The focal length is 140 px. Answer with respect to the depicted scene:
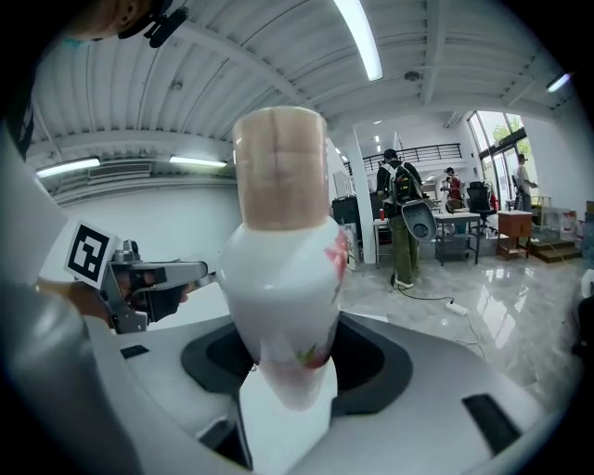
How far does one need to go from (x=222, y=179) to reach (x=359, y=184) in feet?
10.495

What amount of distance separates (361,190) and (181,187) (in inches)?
158.58

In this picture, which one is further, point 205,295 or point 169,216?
point 169,216

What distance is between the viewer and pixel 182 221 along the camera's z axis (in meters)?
2.768

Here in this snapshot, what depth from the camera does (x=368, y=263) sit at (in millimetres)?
2453

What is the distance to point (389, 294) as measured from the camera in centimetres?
143.7

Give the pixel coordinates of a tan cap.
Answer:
(282, 174)

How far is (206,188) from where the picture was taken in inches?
128.21

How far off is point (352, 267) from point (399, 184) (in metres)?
1.470

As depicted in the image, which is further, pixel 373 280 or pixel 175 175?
pixel 175 175

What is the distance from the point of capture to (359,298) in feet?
5.057

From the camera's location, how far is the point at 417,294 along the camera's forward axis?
49.02 inches

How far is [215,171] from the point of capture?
10.327 ft

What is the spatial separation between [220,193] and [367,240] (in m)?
3.937

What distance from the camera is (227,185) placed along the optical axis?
3.701m

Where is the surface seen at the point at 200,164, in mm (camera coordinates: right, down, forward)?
(-2279, -1745, 2653)

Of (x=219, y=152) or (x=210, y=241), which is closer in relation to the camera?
(x=219, y=152)

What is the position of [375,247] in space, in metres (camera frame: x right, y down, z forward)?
(1.415, 0.153, 2.357)
